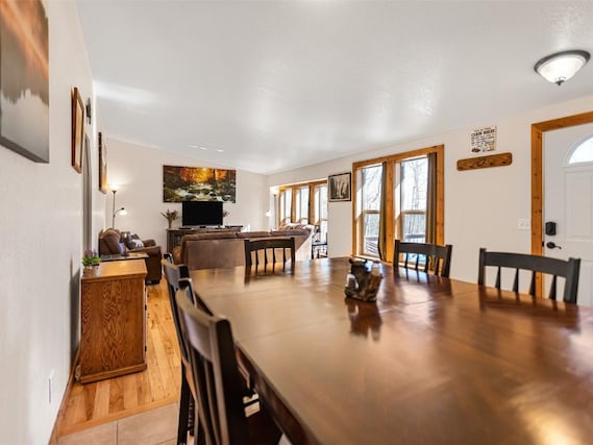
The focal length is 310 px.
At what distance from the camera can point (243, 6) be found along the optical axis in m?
2.09

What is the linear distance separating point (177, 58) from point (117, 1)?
2.53ft

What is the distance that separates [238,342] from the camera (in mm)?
940

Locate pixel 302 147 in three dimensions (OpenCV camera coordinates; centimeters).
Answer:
(12, -134, 555)

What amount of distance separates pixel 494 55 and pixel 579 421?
2.52 metres

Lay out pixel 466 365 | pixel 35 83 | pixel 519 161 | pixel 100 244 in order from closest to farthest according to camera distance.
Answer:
pixel 466 365, pixel 35 83, pixel 519 161, pixel 100 244

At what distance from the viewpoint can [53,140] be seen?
164cm

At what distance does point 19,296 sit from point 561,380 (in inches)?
64.6

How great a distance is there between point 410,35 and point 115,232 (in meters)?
4.37

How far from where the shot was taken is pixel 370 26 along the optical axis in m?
2.10

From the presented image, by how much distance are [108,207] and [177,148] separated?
1.99m

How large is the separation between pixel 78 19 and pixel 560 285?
15.7 ft

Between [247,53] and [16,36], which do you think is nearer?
[16,36]

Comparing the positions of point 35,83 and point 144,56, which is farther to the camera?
point 144,56

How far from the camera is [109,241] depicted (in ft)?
13.9

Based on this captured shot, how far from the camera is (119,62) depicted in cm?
318

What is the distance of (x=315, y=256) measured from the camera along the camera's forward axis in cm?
684

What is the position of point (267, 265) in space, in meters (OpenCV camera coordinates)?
(-0.21, 0.31, 2.27)

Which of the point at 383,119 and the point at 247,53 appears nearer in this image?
the point at 247,53

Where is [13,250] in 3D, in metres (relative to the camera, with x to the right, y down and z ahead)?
(-0.95, 0.09, 1.05)

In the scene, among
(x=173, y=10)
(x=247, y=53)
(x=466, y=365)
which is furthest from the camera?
(x=247, y=53)

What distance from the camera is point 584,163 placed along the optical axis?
2.78 metres

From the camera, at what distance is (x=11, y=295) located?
104 cm
